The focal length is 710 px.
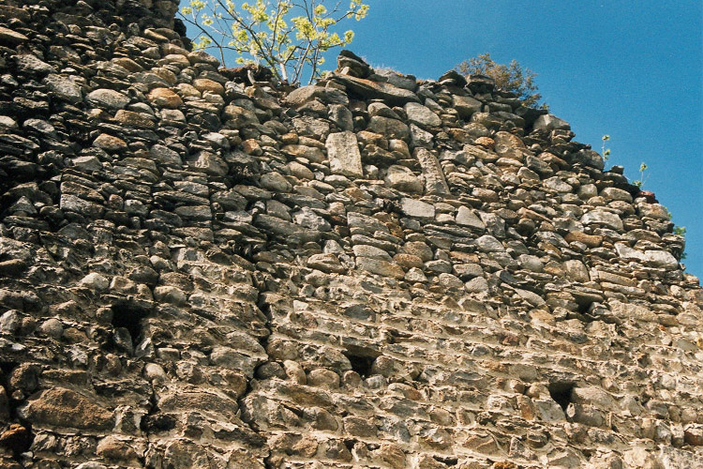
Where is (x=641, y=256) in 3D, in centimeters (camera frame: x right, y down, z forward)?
(220, 17, 538)

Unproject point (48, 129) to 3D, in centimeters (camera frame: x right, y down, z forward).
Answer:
(-166, -57, 388)

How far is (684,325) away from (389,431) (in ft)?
8.72

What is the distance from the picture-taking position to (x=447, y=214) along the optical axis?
4965 millimetres

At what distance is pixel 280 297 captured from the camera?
390 cm

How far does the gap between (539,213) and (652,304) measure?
3.38 ft

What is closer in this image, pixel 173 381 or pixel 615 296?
pixel 173 381

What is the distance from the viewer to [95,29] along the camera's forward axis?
4691 millimetres

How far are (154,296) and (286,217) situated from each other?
3.59 ft

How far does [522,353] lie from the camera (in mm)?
4301

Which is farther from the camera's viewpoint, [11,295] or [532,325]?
[532,325]

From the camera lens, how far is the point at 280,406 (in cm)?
337

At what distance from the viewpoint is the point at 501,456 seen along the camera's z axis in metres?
3.71

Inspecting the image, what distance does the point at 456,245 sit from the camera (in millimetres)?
4793

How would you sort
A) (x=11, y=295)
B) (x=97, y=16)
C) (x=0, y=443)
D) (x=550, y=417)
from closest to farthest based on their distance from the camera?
(x=0, y=443), (x=11, y=295), (x=550, y=417), (x=97, y=16)

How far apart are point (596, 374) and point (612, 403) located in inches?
7.9

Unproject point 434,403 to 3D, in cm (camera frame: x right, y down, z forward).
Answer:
(44, 90, 379)

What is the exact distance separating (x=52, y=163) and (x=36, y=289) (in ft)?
2.81

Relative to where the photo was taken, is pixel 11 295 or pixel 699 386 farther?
pixel 699 386

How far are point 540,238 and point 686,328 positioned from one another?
1.18m

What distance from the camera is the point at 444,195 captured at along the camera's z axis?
508 centimetres

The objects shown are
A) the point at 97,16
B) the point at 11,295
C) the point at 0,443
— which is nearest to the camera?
the point at 0,443

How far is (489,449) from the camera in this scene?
12.2 feet
